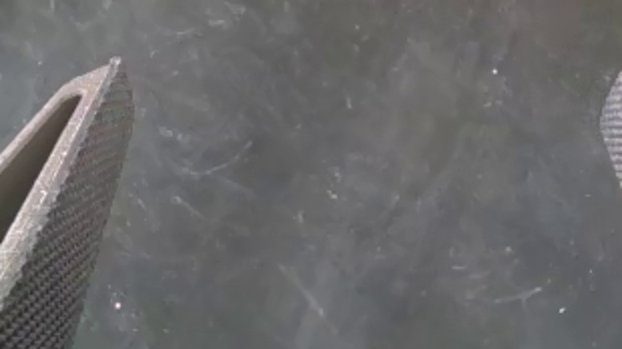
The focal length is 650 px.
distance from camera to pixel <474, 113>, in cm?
24.1 centimetres
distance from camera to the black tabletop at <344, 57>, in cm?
24.8 centimetres
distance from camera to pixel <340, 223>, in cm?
25.7 centimetres
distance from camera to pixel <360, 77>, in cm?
24.8 centimetres
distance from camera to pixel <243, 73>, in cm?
25.7 centimetres
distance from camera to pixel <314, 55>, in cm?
25.0 centimetres
